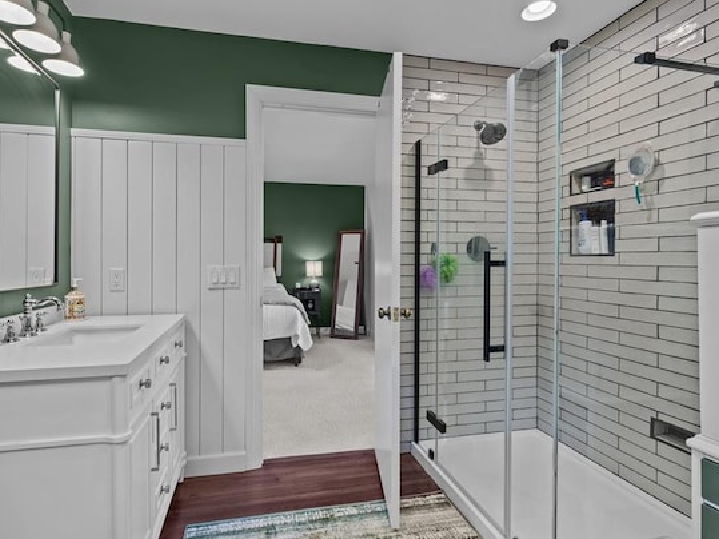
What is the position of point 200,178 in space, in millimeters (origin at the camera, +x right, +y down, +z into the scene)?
(-922, -529, 2339)

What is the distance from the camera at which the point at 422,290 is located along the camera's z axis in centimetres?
271

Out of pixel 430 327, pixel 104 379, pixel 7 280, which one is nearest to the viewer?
pixel 104 379

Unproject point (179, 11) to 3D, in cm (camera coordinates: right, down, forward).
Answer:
(-96, -138, 215)

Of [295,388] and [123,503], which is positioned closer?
[123,503]

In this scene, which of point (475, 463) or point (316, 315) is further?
point (316, 315)

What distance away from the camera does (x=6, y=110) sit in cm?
160

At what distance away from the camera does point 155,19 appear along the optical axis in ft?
7.29

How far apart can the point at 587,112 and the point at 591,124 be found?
68 mm

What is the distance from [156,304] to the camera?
229 cm

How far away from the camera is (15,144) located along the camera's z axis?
166 centimetres

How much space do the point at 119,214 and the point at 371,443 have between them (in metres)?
2.13

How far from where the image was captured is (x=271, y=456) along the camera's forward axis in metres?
2.59

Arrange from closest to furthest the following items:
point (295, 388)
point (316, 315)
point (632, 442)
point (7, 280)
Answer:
point (7, 280) < point (632, 442) < point (295, 388) < point (316, 315)

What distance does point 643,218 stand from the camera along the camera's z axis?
1954 mm

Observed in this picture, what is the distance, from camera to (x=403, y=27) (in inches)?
92.5

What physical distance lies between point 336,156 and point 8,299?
14.9 feet

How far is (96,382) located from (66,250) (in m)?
1.30

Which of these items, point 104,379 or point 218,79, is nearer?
point 104,379

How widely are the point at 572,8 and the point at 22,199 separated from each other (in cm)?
285

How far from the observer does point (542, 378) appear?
204 centimetres

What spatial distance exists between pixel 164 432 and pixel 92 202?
4.34ft

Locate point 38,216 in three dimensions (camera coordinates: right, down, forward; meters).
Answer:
(-1.48, -0.24, 1.82)
